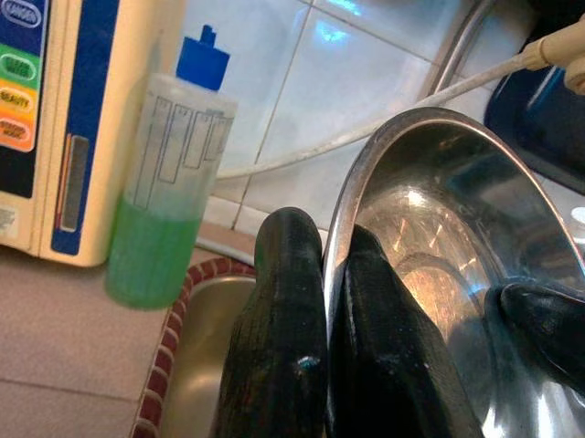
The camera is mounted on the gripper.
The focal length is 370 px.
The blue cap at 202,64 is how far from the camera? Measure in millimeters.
I'd say 233 mm.

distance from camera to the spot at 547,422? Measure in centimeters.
Close to 16.2 cm.

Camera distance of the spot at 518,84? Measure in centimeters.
Around 41.8 cm.

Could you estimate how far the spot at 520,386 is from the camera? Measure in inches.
Around 6.7 in.

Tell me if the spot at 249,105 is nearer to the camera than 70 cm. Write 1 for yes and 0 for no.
1

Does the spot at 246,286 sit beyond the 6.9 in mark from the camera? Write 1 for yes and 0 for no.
1

